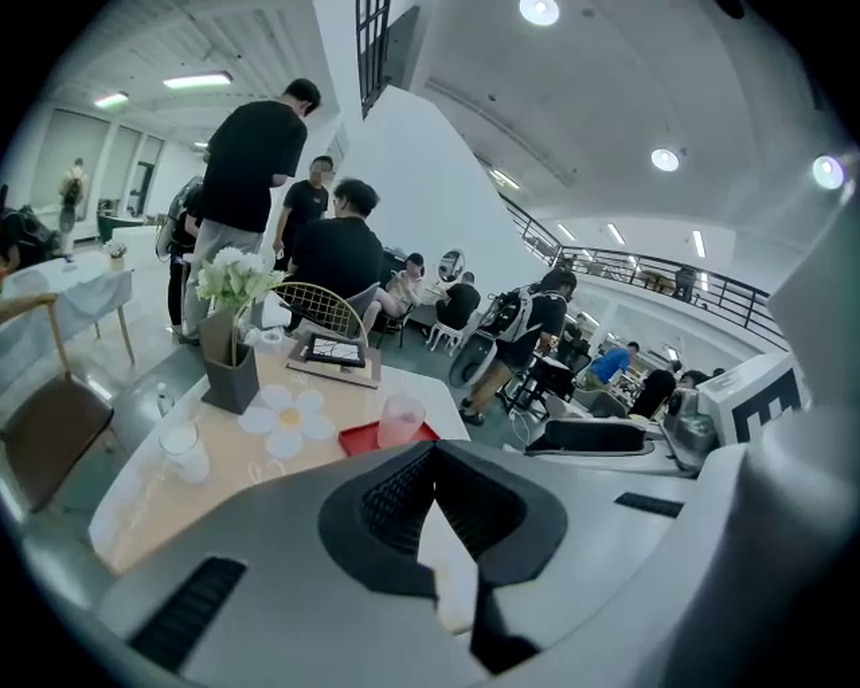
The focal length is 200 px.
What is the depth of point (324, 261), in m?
0.825
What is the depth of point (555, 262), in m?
5.123
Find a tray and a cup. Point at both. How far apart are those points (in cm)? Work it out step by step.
Tray: at (356, 441), depth ≈ 33.9 cm
Cup: at (405, 414), depth ≈ 34.6 cm
Gap across the image ≈ 10.6 cm
Depth gap = 34.6 - 33.9 = 0.7 cm
Distance = √(gap across the image² + depth gap²) = √(10.6² + 0.7²) = 10.6 cm
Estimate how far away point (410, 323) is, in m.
3.429
